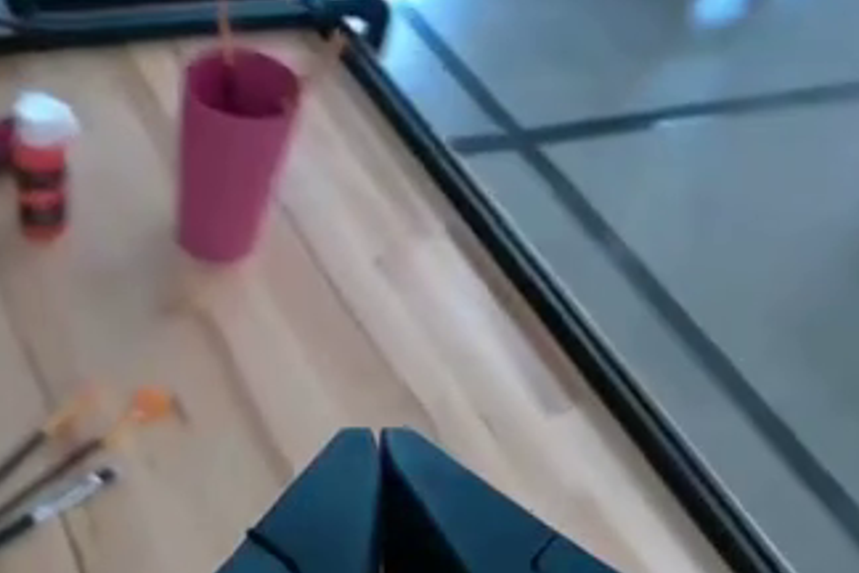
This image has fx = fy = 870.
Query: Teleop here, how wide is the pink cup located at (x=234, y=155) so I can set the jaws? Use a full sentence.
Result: The pink cup located at (x=234, y=155) is approximately 0.066 meters in width.
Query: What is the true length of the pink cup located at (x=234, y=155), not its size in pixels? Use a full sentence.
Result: Measured along its longest side, the pink cup located at (x=234, y=155) is about 0.146 meters.
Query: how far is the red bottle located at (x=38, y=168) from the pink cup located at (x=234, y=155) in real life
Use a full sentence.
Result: The pink cup located at (x=234, y=155) and the red bottle located at (x=38, y=168) sit about 0.124 meters from each other.
